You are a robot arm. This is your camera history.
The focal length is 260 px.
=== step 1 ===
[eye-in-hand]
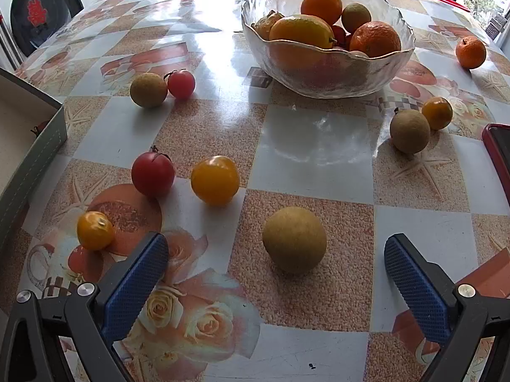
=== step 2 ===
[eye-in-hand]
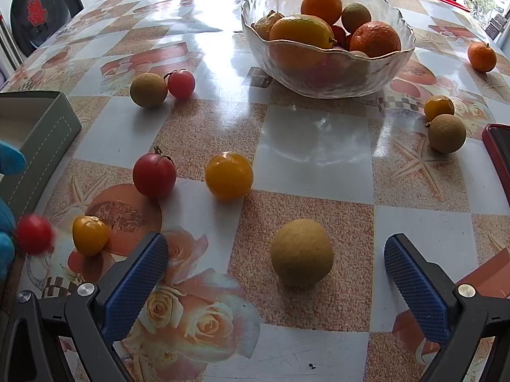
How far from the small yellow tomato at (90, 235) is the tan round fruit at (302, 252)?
101 millimeters
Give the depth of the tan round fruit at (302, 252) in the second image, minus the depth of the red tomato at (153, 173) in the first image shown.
-28 millimeters
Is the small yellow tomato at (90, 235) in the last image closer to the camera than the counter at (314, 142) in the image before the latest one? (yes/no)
yes
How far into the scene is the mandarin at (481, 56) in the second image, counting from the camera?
199 millimeters
